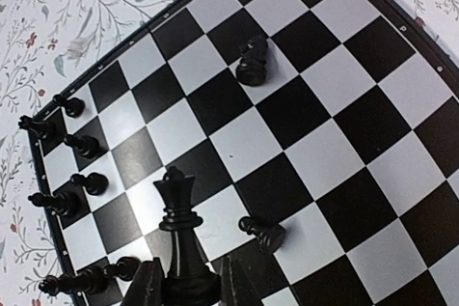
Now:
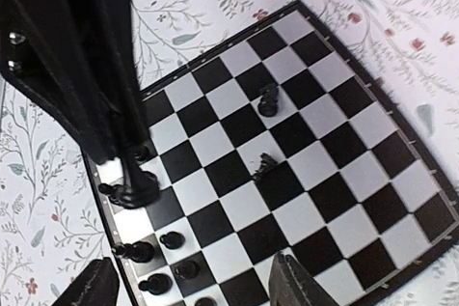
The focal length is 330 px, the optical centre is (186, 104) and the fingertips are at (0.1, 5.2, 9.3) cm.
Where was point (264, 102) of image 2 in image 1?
[245, 64]
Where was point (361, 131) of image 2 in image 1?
[397, 102]
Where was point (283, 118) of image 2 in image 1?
[275, 87]
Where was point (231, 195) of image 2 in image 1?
[203, 207]
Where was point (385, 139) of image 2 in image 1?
[435, 112]
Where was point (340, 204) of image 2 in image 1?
[369, 219]
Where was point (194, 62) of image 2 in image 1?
[155, 19]
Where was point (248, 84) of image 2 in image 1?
[224, 41]
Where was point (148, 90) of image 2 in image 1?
[99, 63]
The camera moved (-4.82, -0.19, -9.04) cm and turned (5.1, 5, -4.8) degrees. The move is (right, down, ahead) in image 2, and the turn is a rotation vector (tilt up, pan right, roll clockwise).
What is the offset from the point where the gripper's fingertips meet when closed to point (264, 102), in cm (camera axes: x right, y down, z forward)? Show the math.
Same point in image 1: (245, 64)
Lens distortion: small
Without the rotation = (245, 64) rotated by (-5.1, -5, 4.8) degrees = (217, 98)
Parallax in x = 217 − 264 = -47 px
Pixels from centre = 217 − 186 = 31 px
Depth = (focal length × move right − pixels from centre × move ahead) ÷ parallax = (330 × (-4.82) − 31 × (-9.04)) ÷ (-47) = (-1590.6 − (-280.24)) ÷ (-47) = -1310.36 ÷ (-47) = 27.9 cm
Right of the camera = (x − centre x) × depth ÷ focal length = (264 − 186) × 27.9 ÷ 330 = 6.6 cm
Down from the camera = (y − centre y) × depth ÷ focal length = (102 − 104) × 27.9 ÷ 330 = -0.2 cm
Offset = (right, down, depth) − fingertips = (6.6, -0.2, 27.9) − (0.1, 5.2, 9.3) = (6.5, -5.4, 18.6) cm
If I closed now, would that point be between the fingertips? no
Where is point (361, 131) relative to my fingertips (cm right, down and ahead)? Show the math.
Same point in image 1: (397, 102)
Lens distortion: too large to triangulate
Depth by eye ≈ 24.7 cm
Right of the camera ≈ 14.5 cm
Down from the camera ≈ 2.2 cm
Offset = (right, down, depth) − fingertips = (14.5, 2.2, 24.7) − (0.1, 5.2, 9.3) = (14.4, -3.0, 15.4) cm
If I closed now, would that point be between the fingertips? no
